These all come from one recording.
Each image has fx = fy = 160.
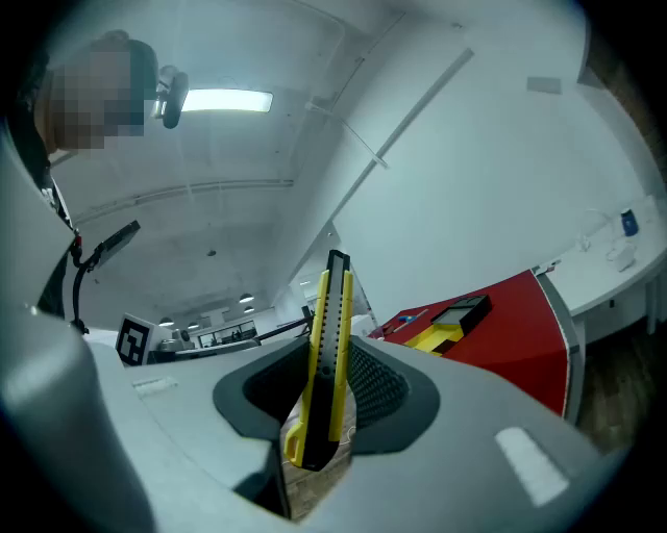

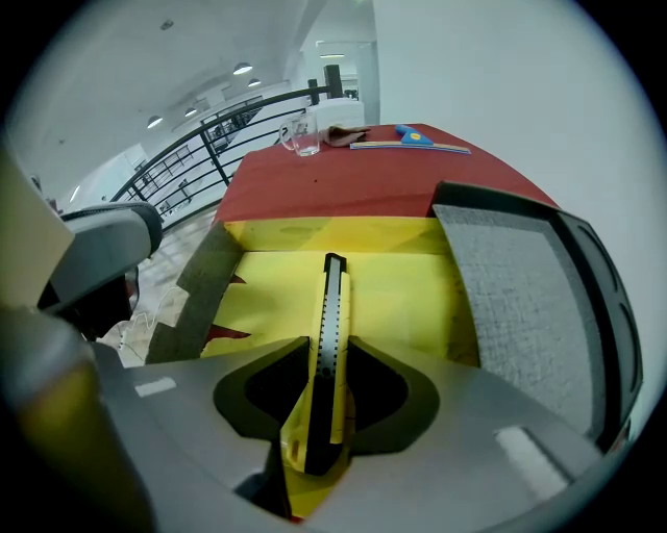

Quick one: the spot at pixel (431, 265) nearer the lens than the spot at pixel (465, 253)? No
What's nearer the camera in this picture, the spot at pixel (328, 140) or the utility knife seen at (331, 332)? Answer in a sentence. Comparing the spot at pixel (328, 140) and the utility knife seen at (331, 332), the smaller distance from the camera belongs to the utility knife seen at (331, 332).
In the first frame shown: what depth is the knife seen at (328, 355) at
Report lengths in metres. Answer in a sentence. The z-distance from the camera to the knife seen at (328, 355) is 0.10 m.
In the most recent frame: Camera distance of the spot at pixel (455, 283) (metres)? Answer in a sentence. The camera sees the spot at pixel (455, 283) at a depth of 0.12 m.
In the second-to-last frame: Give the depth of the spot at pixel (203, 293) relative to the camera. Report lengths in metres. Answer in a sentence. The camera sees the spot at pixel (203, 293) at a depth of 5.14 m.
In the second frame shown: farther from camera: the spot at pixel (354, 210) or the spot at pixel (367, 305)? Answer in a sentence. Of the spot at pixel (354, 210) and the spot at pixel (367, 305), the more distant from the viewpoint is the spot at pixel (354, 210).
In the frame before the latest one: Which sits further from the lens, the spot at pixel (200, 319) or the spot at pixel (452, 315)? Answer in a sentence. Ranking the spot at pixel (452, 315) and the spot at pixel (200, 319) by depth, the farther comes out as the spot at pixel (200, 319).
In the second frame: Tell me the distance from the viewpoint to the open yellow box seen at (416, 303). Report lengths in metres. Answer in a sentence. The range from the camera to the open yellow box seen at (416, 303) is 0.12 m.
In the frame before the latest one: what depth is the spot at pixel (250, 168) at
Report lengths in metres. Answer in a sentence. The distance from the camera to the spot at pixel (250, 168) is 2.19 m.
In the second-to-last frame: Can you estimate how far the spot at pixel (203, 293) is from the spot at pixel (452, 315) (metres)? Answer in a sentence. Between the spot at pixel (452, 315) and the spot at pixel (203, 293), the distance is 7.25 m.
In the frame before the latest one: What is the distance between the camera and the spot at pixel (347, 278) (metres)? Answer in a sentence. From where the picture was taken, the spot at pixel (347, 278) is about 0.13 m away.
